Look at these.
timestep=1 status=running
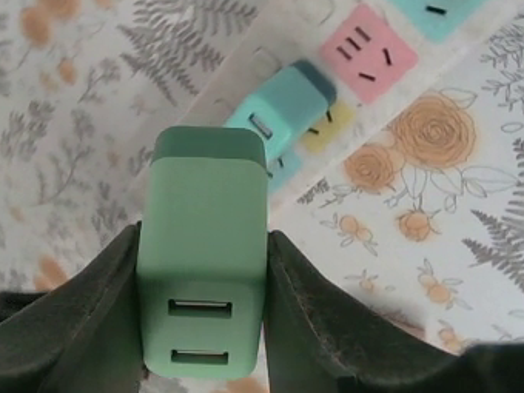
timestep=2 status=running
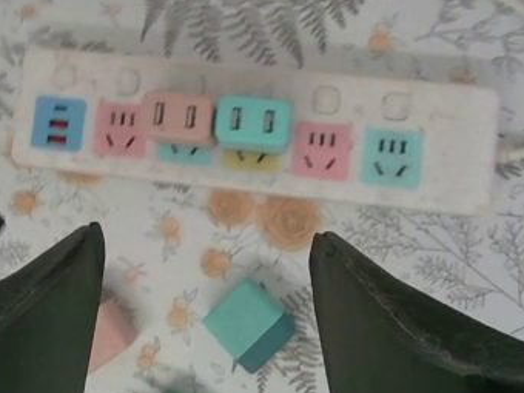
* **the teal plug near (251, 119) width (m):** 0.040
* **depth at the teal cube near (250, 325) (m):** 0.371
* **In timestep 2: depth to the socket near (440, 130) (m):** 0.360
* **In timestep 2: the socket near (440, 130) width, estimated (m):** 0.076
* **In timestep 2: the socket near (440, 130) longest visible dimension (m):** 0.298
